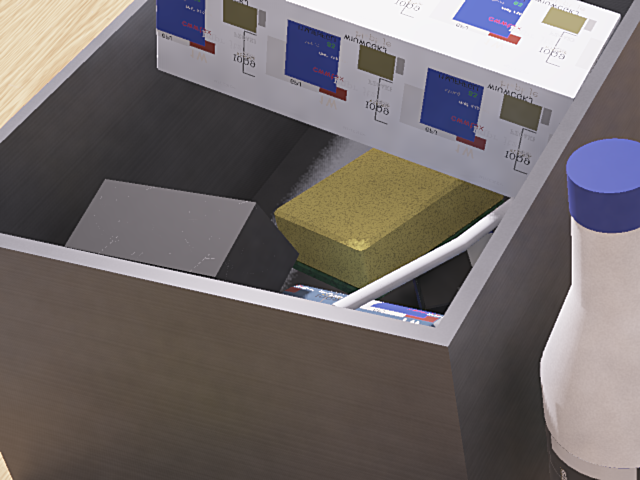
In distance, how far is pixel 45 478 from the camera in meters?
0.716

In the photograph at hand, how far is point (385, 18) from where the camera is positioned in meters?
0.657

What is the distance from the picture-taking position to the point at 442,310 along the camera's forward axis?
28.58 inches

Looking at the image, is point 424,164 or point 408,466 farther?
point 424,164

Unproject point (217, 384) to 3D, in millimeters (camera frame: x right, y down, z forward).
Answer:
(-42, 59, 595)

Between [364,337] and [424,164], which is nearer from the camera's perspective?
[364,337]

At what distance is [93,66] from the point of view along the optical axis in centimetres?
72.0

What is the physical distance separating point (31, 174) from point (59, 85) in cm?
4.6

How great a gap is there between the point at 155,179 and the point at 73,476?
0.173 m

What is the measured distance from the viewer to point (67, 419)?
0.669 meters

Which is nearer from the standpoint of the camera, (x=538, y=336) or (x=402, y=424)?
(x=402, y=424)

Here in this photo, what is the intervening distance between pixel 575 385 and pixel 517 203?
0.086 meters

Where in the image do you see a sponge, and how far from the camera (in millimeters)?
(378, 218), 715 millimeters

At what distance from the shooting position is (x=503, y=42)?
650 millimetres

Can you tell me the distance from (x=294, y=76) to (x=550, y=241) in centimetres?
16.2

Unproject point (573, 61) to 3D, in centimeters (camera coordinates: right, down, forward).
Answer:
(11.3, -8.0, 64.4)

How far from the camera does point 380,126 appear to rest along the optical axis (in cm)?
68.7

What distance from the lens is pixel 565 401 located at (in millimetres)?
524
